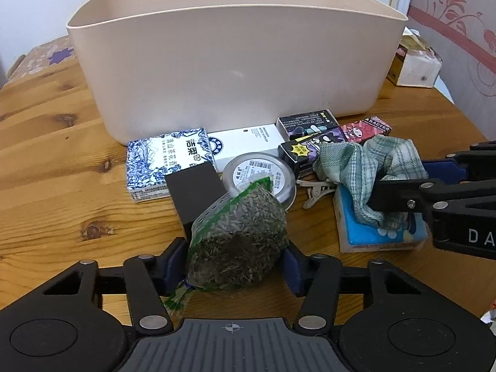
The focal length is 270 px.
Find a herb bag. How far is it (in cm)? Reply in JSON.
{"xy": [239, 239], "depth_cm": 12.4}
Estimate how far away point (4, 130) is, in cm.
25.7
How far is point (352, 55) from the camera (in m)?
0.18
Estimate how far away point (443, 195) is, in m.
0.10
